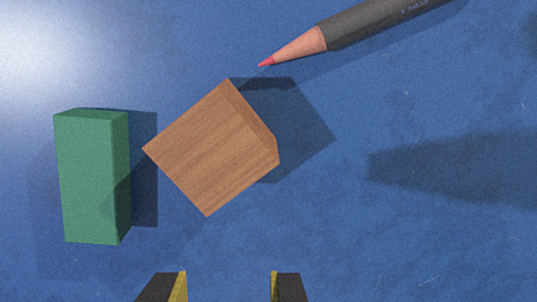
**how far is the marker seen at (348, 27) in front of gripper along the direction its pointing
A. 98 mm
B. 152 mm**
A. 98 mm

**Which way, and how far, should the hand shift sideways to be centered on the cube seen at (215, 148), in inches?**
Left 0.5 in.

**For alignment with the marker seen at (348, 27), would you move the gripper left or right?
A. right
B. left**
A. right

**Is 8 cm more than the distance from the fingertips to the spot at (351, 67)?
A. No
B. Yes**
A. No

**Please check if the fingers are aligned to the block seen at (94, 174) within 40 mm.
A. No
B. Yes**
A. No

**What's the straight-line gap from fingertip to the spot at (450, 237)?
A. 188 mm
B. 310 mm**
A. 188 mm

